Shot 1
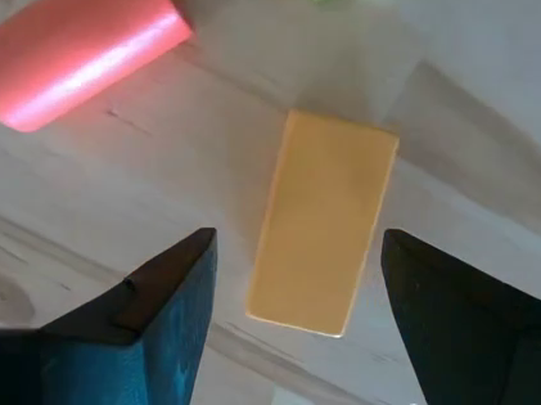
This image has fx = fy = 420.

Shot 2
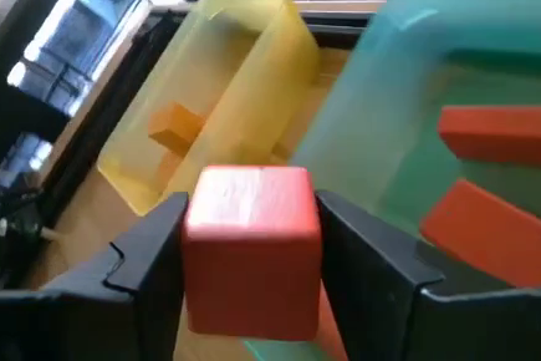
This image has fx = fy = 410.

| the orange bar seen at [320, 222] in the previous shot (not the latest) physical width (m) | 0.031 |
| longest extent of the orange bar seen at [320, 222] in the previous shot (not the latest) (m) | 0.060 |
